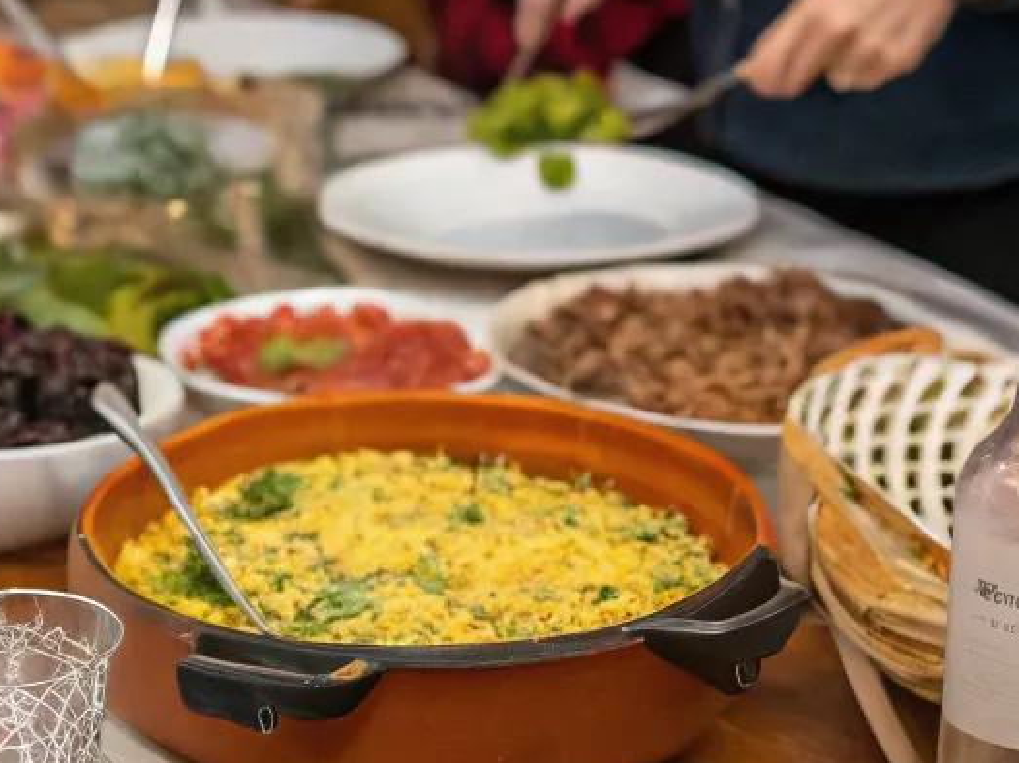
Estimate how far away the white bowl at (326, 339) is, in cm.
202.7
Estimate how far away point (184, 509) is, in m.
1.50
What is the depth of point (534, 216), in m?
2.42
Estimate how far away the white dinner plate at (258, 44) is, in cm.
305.7
